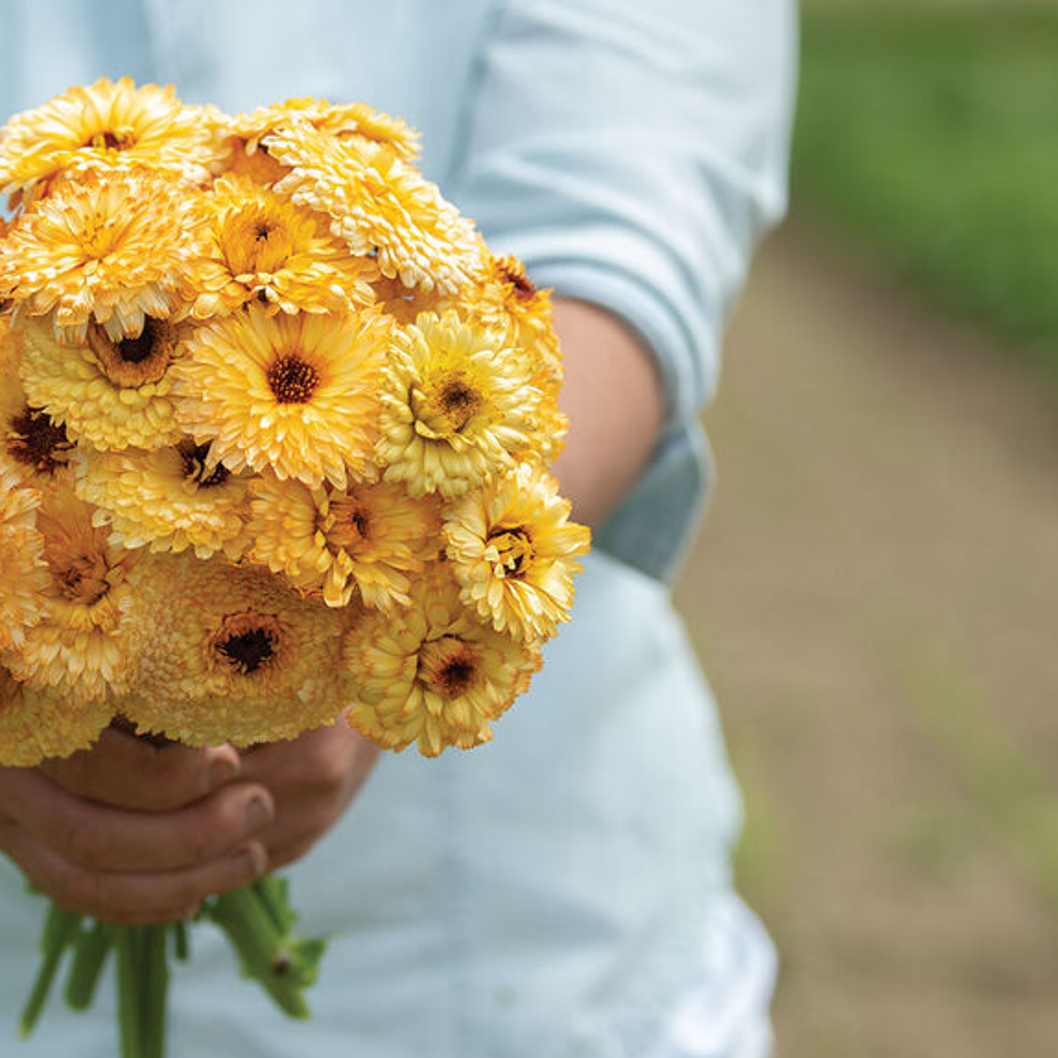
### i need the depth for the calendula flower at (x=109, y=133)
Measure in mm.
About 863 mm from the camera.

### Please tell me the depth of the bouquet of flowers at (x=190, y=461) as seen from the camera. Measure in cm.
Estimated at 80.8 cm.

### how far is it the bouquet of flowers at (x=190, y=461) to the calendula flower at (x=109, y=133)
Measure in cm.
Approximately 11.3 cm.

